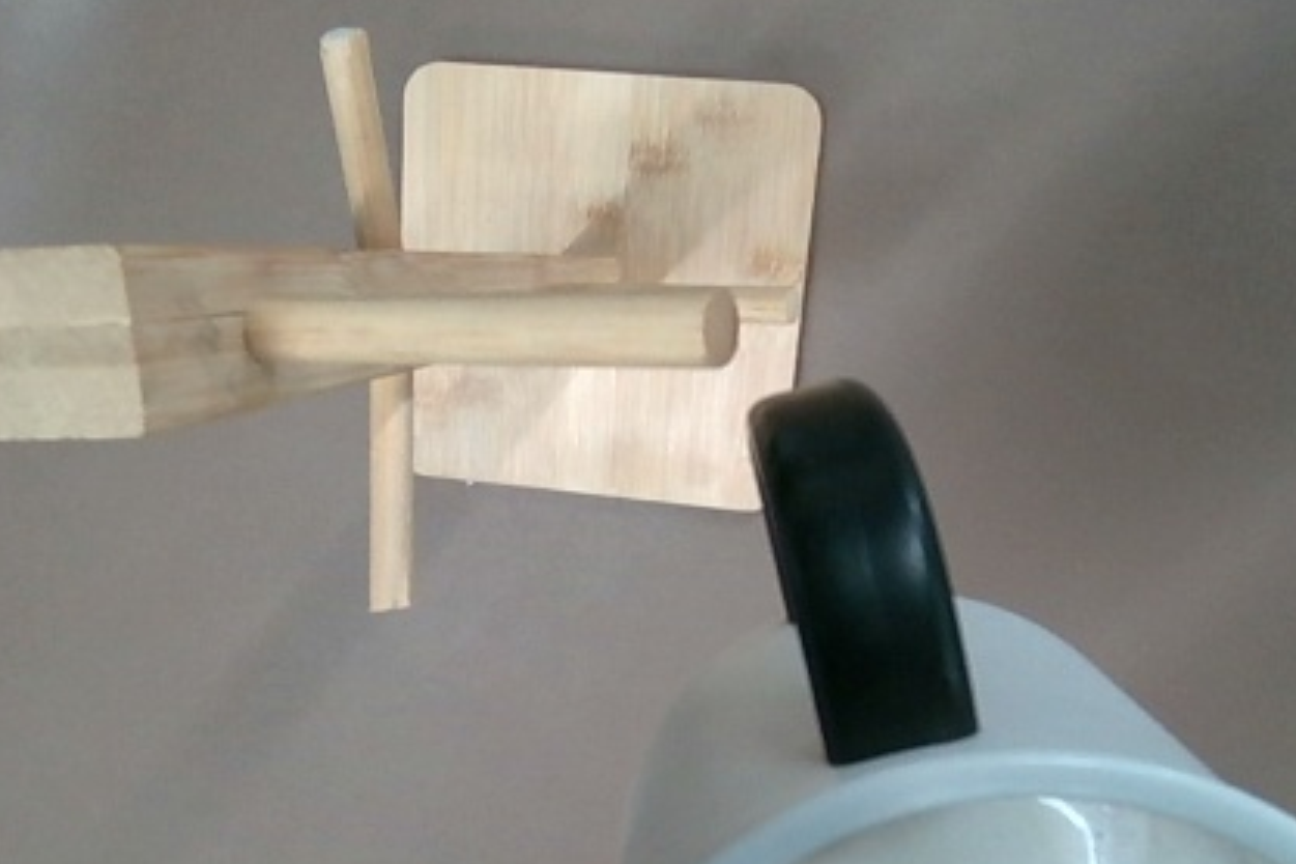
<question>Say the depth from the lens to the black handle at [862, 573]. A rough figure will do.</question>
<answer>roughly 12cm</answer>
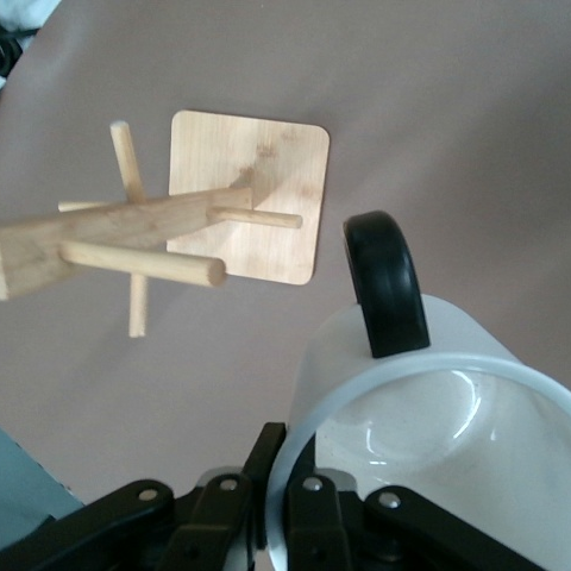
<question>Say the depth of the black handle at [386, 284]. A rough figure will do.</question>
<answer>roughly 12cm</answer>
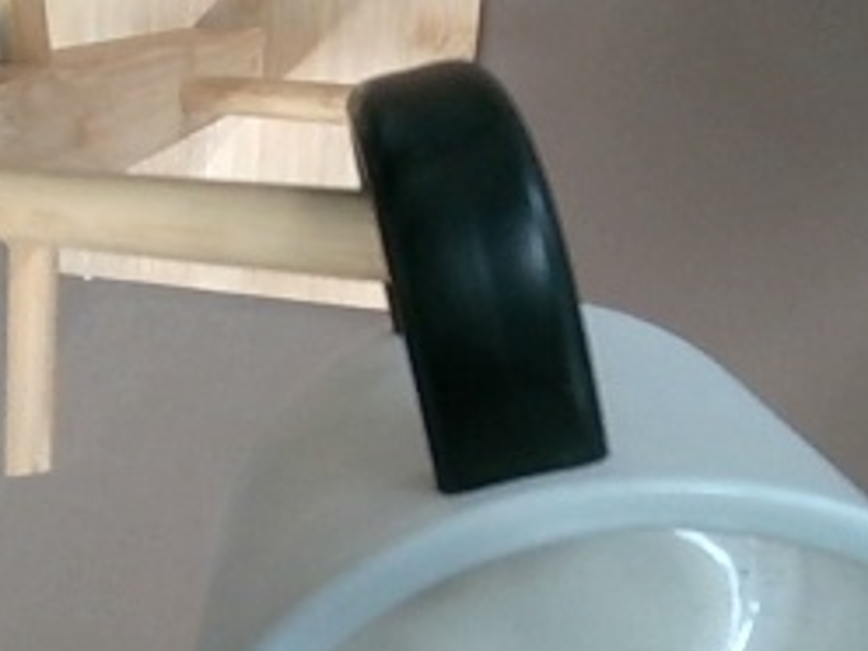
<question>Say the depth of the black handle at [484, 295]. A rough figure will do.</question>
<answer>roughly 12cm</answer>
